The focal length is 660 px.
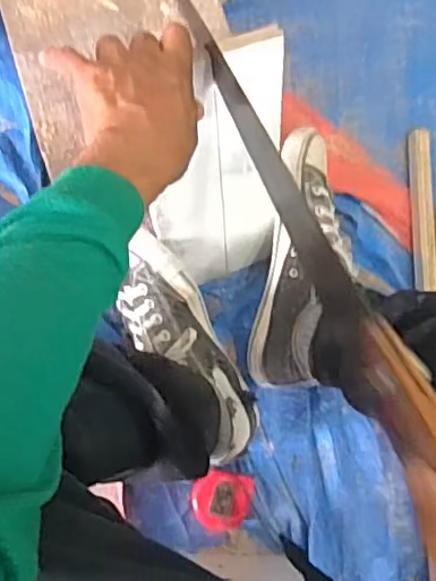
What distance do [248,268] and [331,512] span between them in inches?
11.52

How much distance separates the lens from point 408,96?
86.2 cm

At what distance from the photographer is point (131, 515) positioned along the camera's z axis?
714 millimetres

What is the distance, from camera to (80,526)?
0.362 metres

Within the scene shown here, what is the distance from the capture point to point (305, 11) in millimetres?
863

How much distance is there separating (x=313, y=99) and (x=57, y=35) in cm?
36.3

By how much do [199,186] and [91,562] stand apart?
1.240 ft

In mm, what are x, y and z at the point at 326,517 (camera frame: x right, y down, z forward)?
(120, 254, 743)

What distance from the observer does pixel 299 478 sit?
754mm

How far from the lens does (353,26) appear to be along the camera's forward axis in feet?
2.851

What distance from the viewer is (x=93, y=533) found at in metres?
0.364

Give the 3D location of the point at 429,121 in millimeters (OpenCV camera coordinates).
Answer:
(266, -213, 857)

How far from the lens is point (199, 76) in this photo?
1.794 feet

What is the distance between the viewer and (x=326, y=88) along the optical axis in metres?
0.855

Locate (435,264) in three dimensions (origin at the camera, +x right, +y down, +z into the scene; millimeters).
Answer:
(261, -31, 812)
